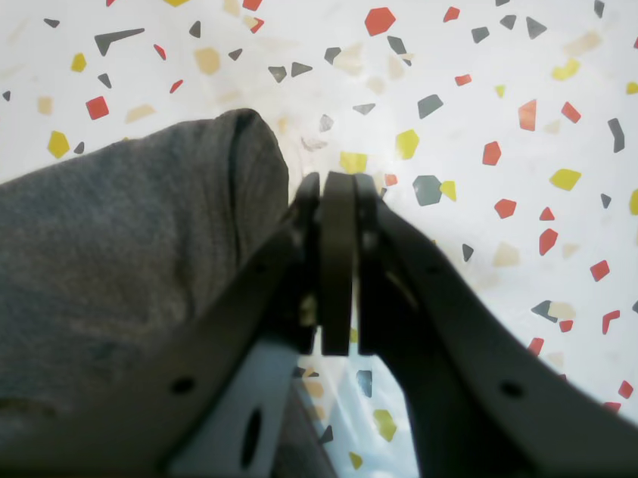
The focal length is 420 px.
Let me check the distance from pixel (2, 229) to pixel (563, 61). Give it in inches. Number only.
10
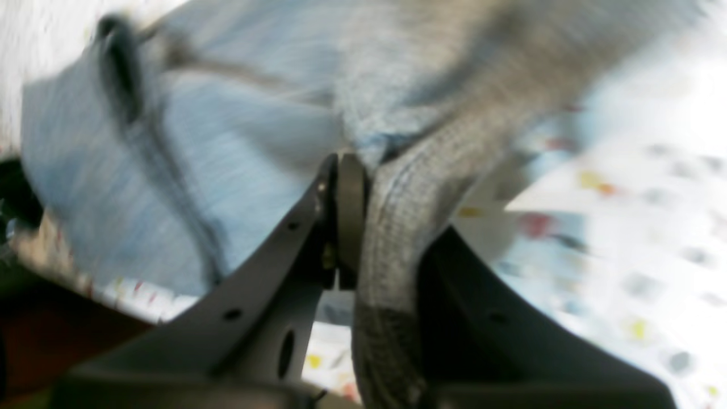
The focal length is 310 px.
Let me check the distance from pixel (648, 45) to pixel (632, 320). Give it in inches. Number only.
5
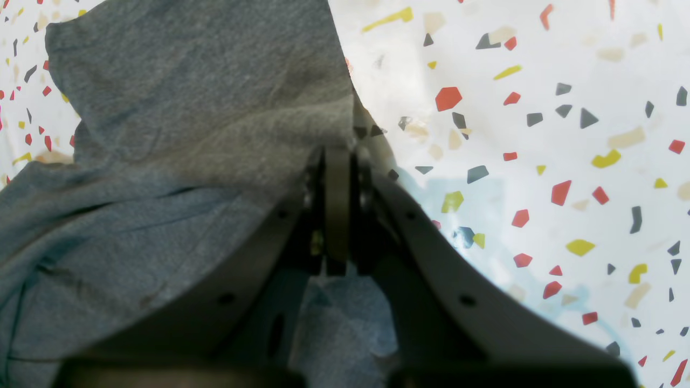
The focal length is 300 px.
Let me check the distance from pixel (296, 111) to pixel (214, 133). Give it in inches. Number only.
2
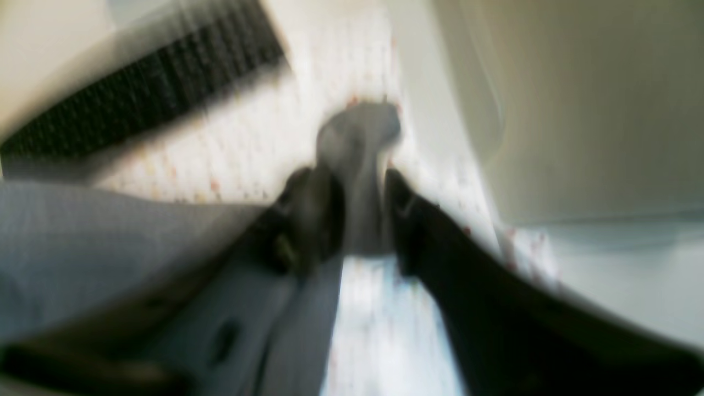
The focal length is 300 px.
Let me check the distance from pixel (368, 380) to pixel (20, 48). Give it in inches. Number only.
27
